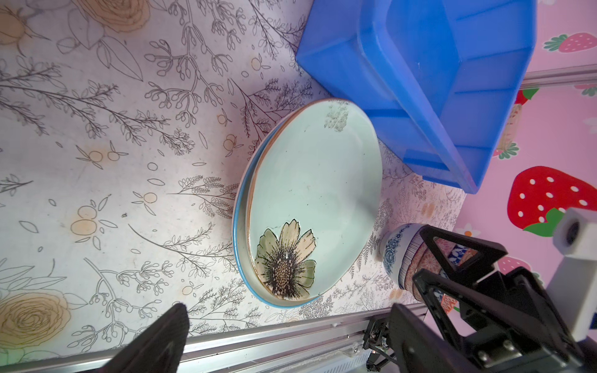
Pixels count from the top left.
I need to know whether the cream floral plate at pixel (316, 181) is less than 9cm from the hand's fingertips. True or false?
false
